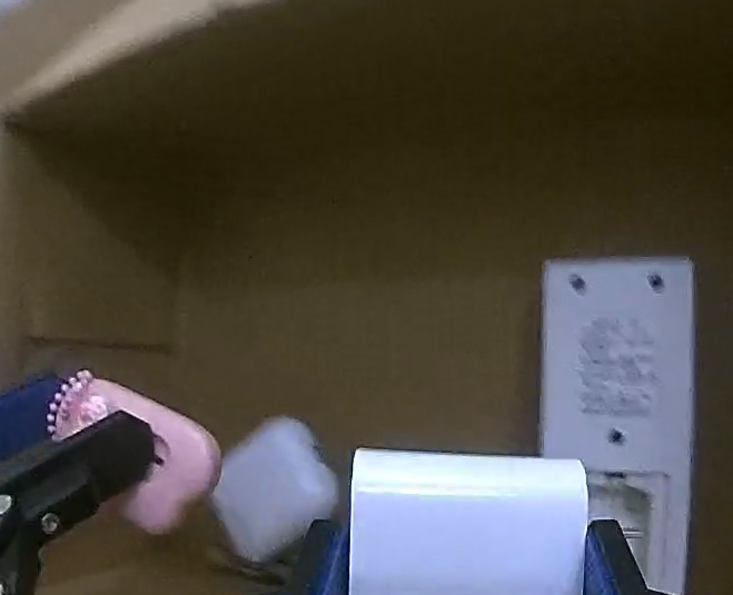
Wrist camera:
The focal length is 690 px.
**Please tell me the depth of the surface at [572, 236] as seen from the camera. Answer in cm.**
Approx. 21 centimetres.

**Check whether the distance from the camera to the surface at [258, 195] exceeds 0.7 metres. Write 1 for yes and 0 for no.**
0

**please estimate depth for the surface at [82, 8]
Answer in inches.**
Approx. 10 inches.

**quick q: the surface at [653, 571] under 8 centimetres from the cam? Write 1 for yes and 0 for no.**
0

